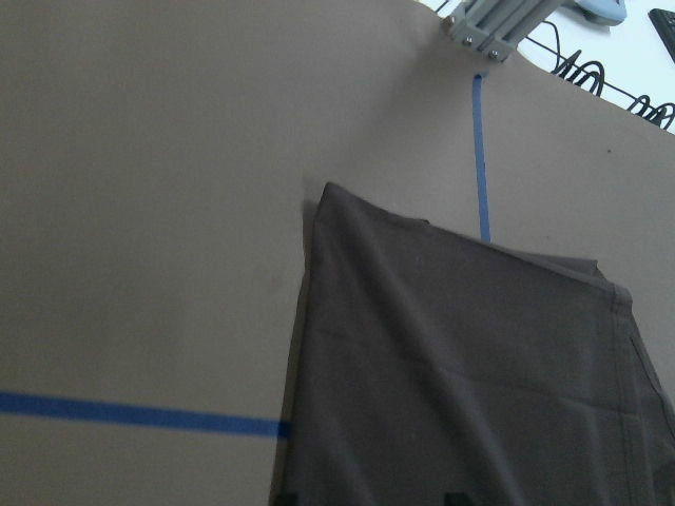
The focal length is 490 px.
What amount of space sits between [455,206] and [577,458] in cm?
21.4

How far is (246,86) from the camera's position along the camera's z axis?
0.353 metres

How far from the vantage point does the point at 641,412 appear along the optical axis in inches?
16.36

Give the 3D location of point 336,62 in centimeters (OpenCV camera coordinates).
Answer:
(-0.1, -15.8, 40.1)

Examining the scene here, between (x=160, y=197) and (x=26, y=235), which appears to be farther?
(x=160, y=197)

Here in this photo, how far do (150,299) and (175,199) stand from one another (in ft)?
0.213

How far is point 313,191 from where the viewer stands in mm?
348

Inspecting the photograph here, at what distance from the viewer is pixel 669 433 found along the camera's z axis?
420 millimetres

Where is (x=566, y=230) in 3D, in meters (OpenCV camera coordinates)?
(0.214, -0.024, 0.460)

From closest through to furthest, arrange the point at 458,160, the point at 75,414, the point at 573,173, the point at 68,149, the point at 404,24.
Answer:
the point at 75,414, the point at 68,149, the point at 458,160, the point at 404,24, the point at 573,173

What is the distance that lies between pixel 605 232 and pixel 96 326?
0.457m

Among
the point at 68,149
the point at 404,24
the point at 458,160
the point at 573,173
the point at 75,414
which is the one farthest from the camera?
the point at 573,173

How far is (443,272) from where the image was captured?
1.225ft

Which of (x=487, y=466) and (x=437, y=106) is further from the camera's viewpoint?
(x=437, y=106)

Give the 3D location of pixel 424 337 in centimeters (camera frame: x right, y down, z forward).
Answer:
(6.1, 5.8, 34.5)

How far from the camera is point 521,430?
0.355 meters

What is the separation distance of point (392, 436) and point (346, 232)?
139 mm

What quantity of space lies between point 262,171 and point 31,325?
16.4 centimetres

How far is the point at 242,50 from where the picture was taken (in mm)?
363

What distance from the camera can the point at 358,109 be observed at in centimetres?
39.4

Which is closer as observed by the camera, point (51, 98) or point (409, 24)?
point (51, 98)

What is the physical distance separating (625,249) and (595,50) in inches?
19.05

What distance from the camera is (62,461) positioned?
231 mm
